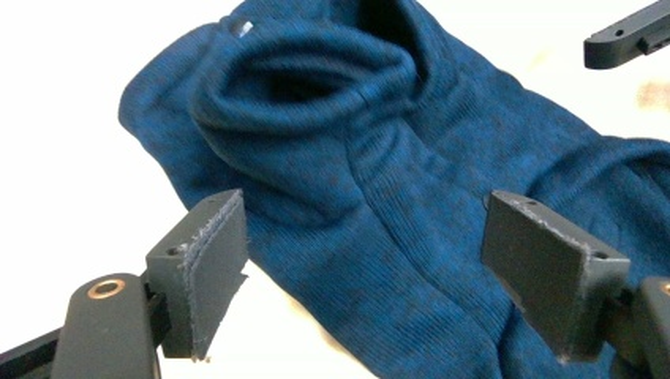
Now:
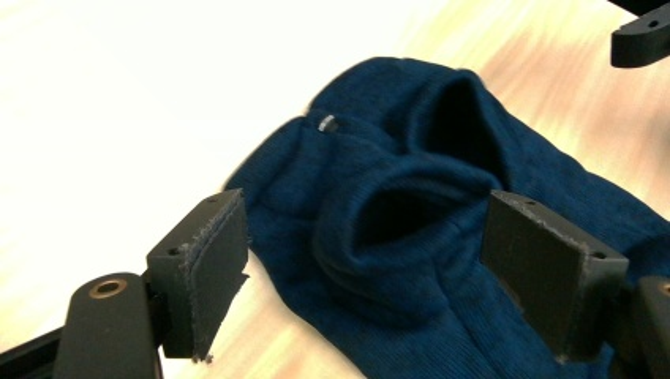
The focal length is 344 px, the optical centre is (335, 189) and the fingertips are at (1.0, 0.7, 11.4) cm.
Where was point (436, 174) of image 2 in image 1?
[341, 49]
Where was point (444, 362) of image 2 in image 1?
[360, 260]
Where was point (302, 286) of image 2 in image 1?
[205, 188]
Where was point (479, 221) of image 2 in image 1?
[385, 91]
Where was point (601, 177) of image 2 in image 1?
[537, 92]
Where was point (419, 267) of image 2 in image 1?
[329, 154]
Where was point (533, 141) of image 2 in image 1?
[466, 54]
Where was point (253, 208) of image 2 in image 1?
[153, 109]
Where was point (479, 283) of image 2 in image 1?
[396, 174]
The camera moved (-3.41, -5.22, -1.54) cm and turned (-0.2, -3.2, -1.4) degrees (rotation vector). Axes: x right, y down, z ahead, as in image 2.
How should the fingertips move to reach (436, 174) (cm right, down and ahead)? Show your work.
Same point in image 1: (341, 49)
Lens distortion: small
Corrected for the turn = (341, 49) rotated by (0.2, 3.2, 1.4) degrees = (364, 48)
Shift in y = 48 - 174 = -126 px
Pixels from centre = 48 - 189 = -141 px
Depth = (focal length · move down - pixels from centre · move ahead) / shift = (344 · (-5.22) - (-141) · (-1.54)) / (-126) = (-1795.68 - 217.14) / (-126) = -2012.82 / (-126) = 16.0 cm
Right of the camera = (x - centre x) · depth / focal length = (436 - 335) · 16.0 / 344 = 4.7 cm
Down from the camera = (y - centre y) · depth / focal length = (174 - 189) · 16.0 / 344 = -0.7 cm
Offset = (right, down, depth) - fingertips = (4.7, -0.7, 16.0) - (1.0, 0.7, 11.4) = (3.7, -1.4, 4.6) cm
Between the fingers? no
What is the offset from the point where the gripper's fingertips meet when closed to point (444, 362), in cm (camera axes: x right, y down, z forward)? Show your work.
Same point in image 1: (360, 260)
Lens distortion: small
Corrected for the turn = (360, 260) rotated by (0.2, 3.2, 1.4) degrees = (378, 260)
Shift in y = 260 - 362 = -102 px
Pixels from centre = 260 - 189 = 71 px
Depth = (focal length · move down - pixels from centre · move ahead) / shift = (344 · (-5.22) - 71 · (-1.54)) / (-102) = (-1795.68 - (-109.34)) / (-102) = -1686.34 / (-102) = 16.5 cm
Right of the camera = (x - centre x) · depth / focal length = (444 - 335) · 16.5 / 344 = 5.2 cm
Down from the camera = (y - centre y) · depth / focal length = (362 - 189) · 16.5 / 344 = 8.3 cm
Offset = (right, down, depth) - fingertips = (5.2, 8.3, 16.5) - (1.0, 0.7, 11.4) = (4.2, 7.6, 5.1) cm
Between the fingers? no
